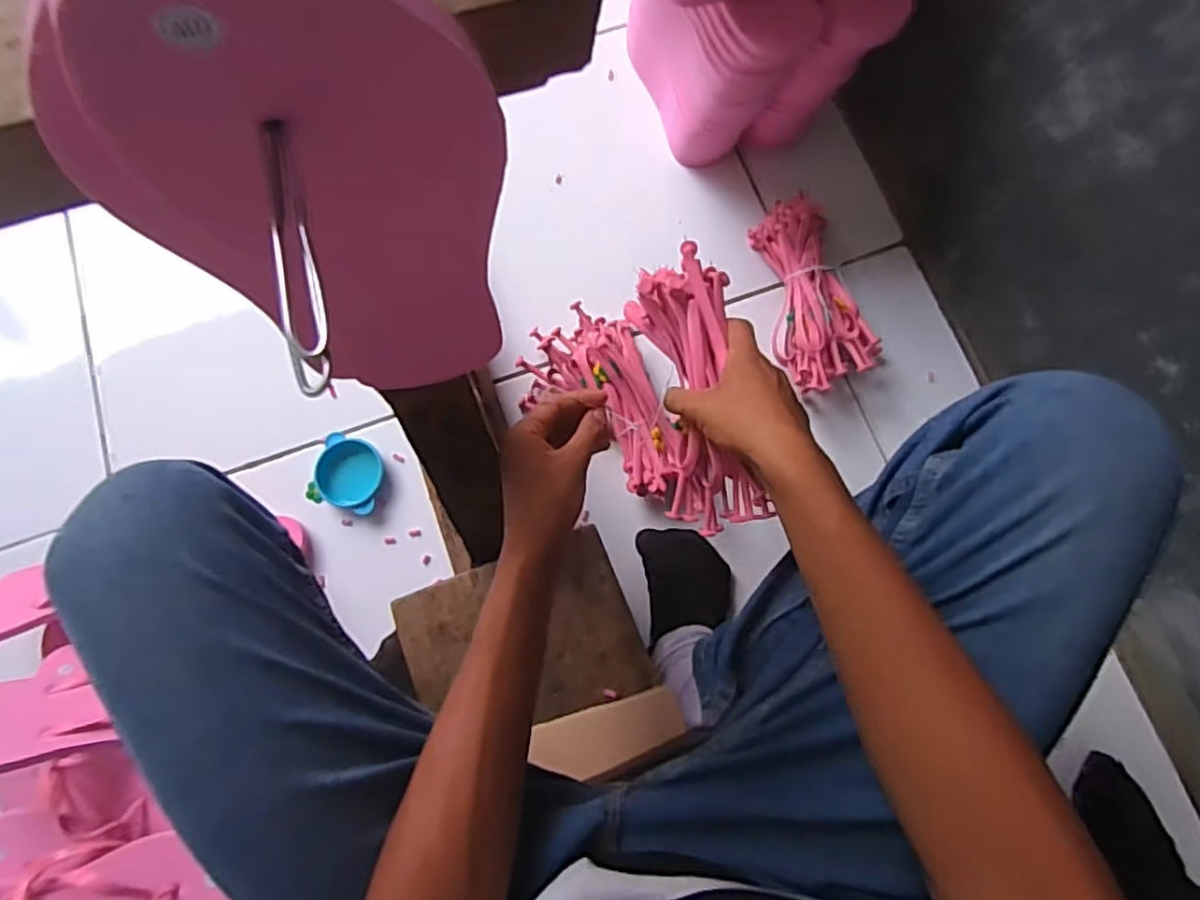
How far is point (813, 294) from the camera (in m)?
0.708
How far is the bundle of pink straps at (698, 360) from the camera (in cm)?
54.4
